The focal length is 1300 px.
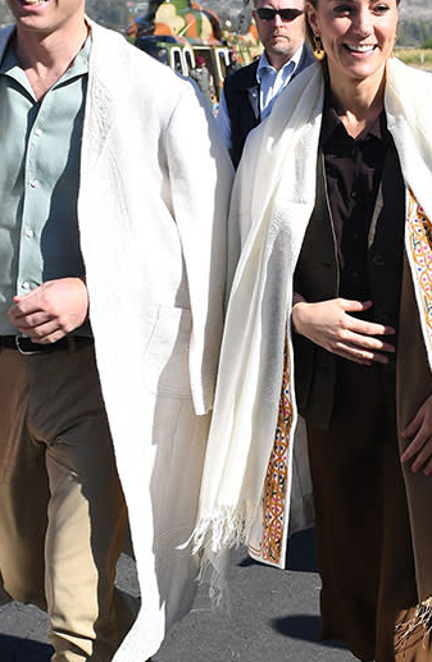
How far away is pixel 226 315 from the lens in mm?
3045

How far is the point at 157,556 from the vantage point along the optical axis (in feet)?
10.0

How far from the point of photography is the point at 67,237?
9.92 feet

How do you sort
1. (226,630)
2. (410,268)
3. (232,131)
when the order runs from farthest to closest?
(232,131), (226,630), (410,268)

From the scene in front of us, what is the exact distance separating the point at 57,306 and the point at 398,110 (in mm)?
857

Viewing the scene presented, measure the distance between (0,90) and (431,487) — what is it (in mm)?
1355

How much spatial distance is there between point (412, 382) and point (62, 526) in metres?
0.89

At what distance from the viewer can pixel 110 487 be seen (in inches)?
122

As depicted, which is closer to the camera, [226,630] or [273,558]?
[273,558]

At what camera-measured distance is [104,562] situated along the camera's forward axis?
3102 mm

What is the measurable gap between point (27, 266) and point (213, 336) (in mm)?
462

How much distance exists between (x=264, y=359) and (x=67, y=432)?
52 centimetres

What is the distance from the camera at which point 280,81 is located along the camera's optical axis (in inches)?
214

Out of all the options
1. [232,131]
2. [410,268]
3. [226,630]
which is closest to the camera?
[410,268]

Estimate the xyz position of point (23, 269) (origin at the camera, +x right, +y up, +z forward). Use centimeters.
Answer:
(-44, 14, 300)

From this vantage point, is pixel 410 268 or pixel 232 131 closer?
pixel 410 268

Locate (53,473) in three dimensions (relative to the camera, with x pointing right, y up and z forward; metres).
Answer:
(-0.39, -0.34, 3.11)

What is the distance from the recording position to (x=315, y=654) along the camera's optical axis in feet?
13.5

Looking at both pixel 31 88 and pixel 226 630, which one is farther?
pixel 226 630

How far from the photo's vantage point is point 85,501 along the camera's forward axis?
305cm

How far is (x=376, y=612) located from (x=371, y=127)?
1140mm

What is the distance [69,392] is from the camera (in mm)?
3088

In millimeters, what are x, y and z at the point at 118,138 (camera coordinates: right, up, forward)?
(-221, 436, 2972)
